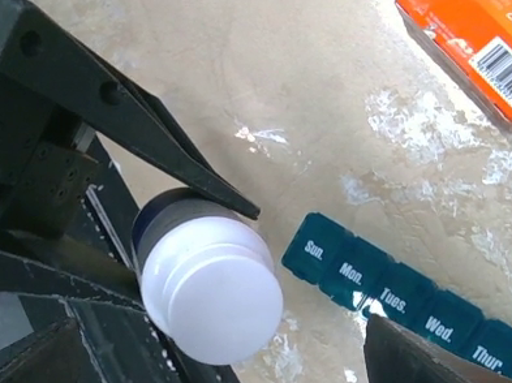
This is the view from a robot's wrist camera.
From the jaws, how far left or right is the teal pill organiser at pixel (399, 300)?
right by 0.098 m
the depth at the teal pill organiser at pixel (399, 300)?
roughly 0.287 m
